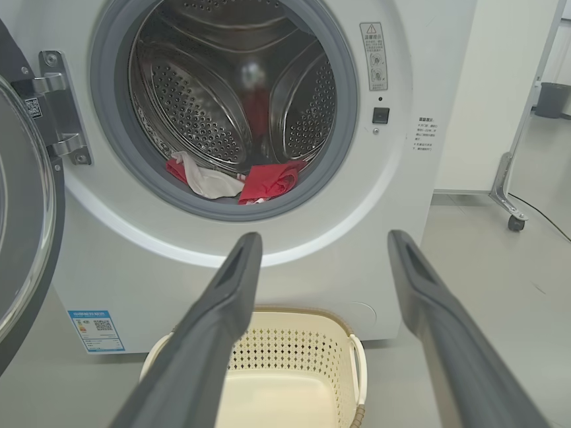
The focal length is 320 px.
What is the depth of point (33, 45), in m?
0.361
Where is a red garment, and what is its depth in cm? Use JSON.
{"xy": [270, 181], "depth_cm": 51.5}
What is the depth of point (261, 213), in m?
0.519
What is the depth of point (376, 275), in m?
0.597
